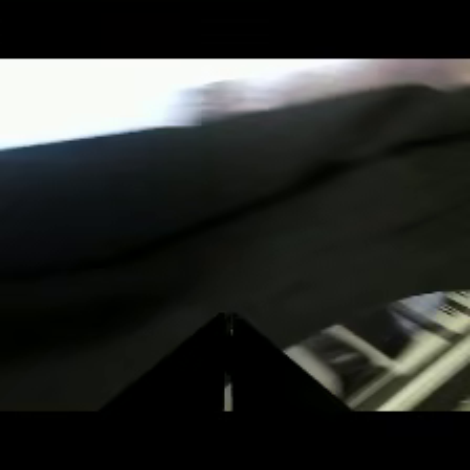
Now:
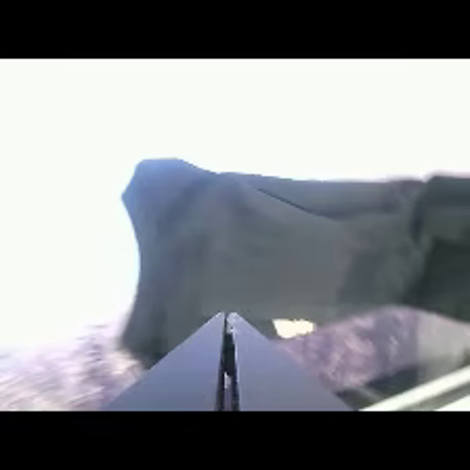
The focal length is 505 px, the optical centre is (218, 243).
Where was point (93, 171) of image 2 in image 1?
out of view
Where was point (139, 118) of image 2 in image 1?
out of view
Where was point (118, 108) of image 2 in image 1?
out of view
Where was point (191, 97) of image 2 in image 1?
out of view
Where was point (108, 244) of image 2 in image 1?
out of view
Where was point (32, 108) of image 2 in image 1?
out of view
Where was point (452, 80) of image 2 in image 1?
out of view
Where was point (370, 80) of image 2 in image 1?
out of view
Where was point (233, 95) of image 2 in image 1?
out of view
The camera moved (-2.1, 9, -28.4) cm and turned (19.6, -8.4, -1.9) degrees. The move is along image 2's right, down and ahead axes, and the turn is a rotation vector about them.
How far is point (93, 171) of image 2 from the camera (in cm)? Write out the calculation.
Same point in image 1: out of view, so can't triangulate
Depth by eye: about 41.9 cm
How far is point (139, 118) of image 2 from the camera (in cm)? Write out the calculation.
Same point in image 1: out of view, so can't triangulate
Depth by eye: about 42.9 cm
